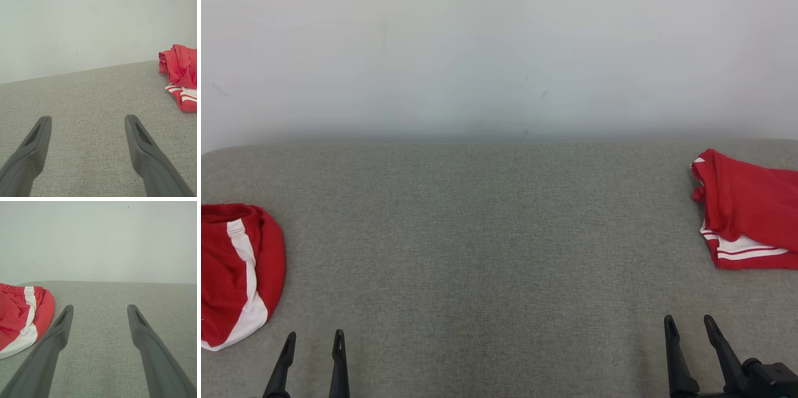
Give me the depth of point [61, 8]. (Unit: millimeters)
546mm.

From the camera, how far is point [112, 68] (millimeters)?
430mm.

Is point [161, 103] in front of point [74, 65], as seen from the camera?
Yes.

